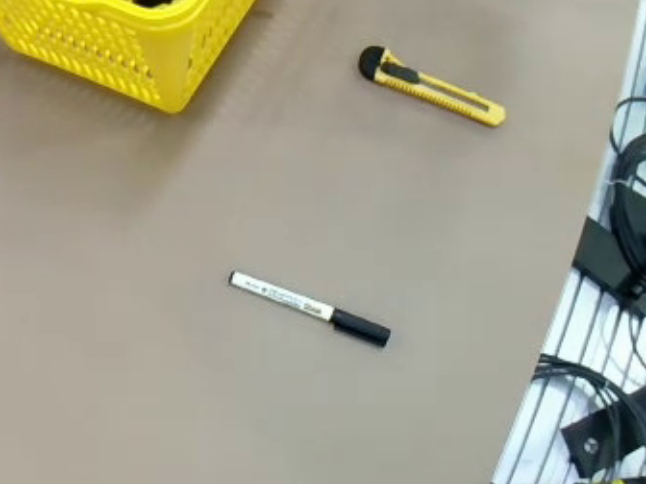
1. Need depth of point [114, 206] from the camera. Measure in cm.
56.9 cm
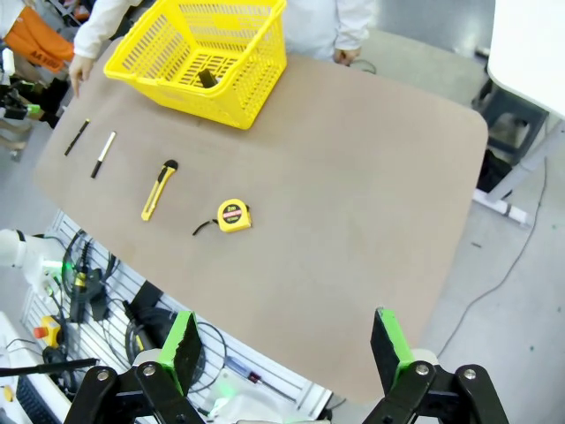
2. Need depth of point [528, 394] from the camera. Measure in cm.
105.3 cm
